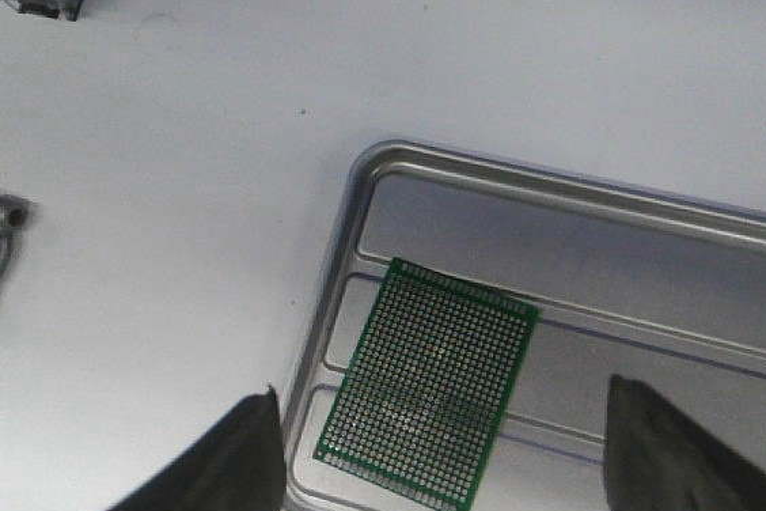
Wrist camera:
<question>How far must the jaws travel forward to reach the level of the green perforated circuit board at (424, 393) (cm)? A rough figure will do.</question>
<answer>Roughly 12 cm.</answer>
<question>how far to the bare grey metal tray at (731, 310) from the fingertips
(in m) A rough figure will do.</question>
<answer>Roughly 0.17 m.</answer>
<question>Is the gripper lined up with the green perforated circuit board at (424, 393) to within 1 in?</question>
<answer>No.</answer>
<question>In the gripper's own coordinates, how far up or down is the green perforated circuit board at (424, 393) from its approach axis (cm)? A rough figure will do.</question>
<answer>Down by 6 cm.</answer>
